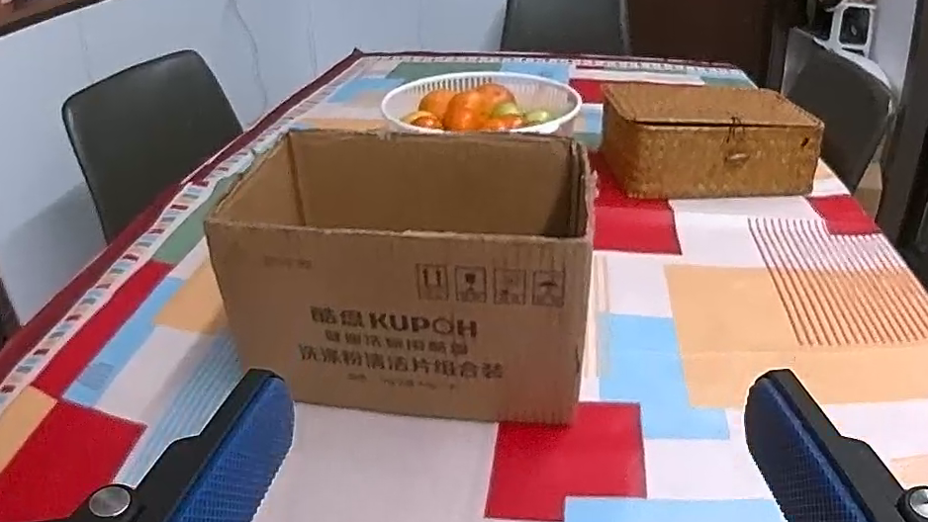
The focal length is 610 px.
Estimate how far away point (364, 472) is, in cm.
35.2
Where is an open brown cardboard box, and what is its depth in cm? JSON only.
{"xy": [403, 309], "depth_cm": 34.7}
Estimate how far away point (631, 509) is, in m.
0.33
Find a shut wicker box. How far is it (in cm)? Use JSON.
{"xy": [708, 140], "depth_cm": 66.8}
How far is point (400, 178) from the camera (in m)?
0.47
